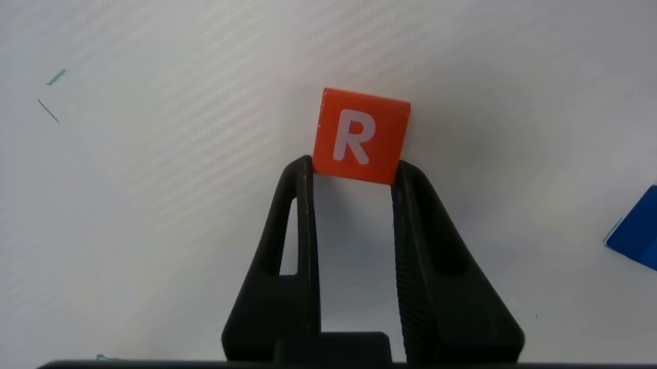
(1) Tell me the distance from the viewpoint to the point at (185, 17). Report lengths in cm. Roughly is fine.
Solution: 12
(2) how far apart the point at (486, 251) and the point at (30, 234)
Report lengths in cm. Roughly is fine.
Solution: 19
(3) So is the point at (486, 251) further from the camera than 7 centimeters, would you say?
Solution: Yep.
(4) Estimate the distance from the camera to the point at (30, 234). Report lengths in cm. Roughly is fine.
Solution: 14
(5) distance from camera to the point at (113, 278), in cm? Roughly is fine.
Solution: 15
(6) I want to know how far the point at (342, 258) is from the camera. Report lengths in cm. Roughly is fine.
Solution: 14
(7) Quick one: depth of the point at (332, 201), in cm? Roughly is fine.
Solution: 13
